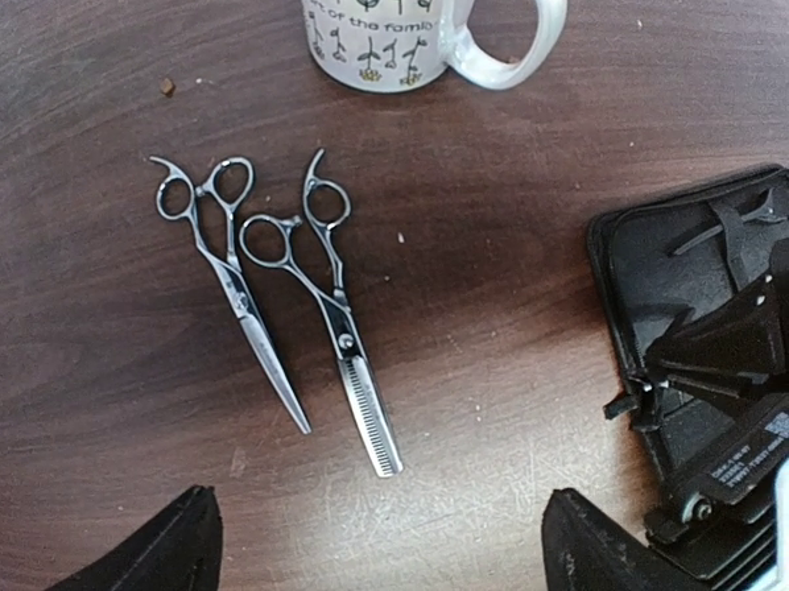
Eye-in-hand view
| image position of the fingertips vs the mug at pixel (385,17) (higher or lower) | Lower. |
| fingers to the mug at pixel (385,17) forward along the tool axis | 131 mm. |
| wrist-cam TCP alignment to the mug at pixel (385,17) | 1 mm right; 122 mm up. |
